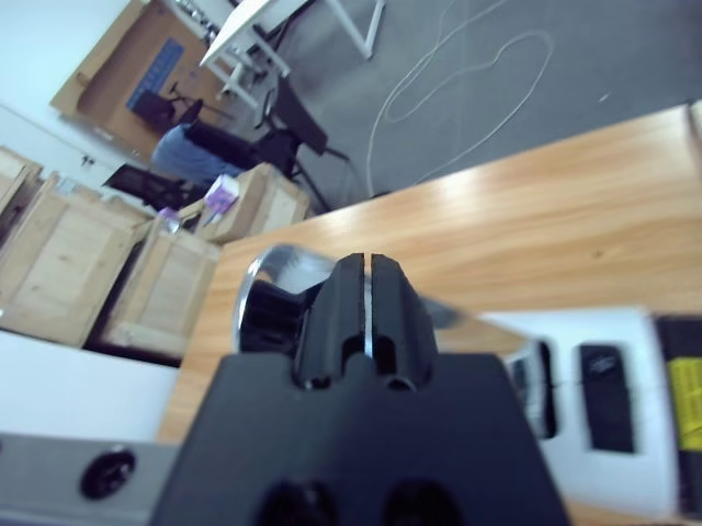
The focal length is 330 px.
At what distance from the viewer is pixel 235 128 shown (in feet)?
12.16

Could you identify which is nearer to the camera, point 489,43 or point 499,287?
point 499,287

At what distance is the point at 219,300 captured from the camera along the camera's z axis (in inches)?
33.69

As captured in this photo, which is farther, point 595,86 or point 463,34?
point 463,34

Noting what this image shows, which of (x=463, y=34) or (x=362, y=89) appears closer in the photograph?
(x=463, y=34)

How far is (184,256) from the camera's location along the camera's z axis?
3.716 feet

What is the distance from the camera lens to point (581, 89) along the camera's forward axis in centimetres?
133.4

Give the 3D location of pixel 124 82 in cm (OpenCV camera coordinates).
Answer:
(-253.6, -211.0, 344.2)

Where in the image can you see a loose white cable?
(473, 67)

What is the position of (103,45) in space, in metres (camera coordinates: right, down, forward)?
(-2.670, -2.429, 3.276)

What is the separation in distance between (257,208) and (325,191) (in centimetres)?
90.9

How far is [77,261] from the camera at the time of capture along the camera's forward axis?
0.97m

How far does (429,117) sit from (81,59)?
3.75m

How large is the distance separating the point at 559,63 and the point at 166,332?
196.4cm

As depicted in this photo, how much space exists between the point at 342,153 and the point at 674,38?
5.604 ft

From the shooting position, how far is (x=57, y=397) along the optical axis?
2.317ft

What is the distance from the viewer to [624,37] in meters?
1.31

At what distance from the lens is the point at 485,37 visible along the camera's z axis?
1.85m
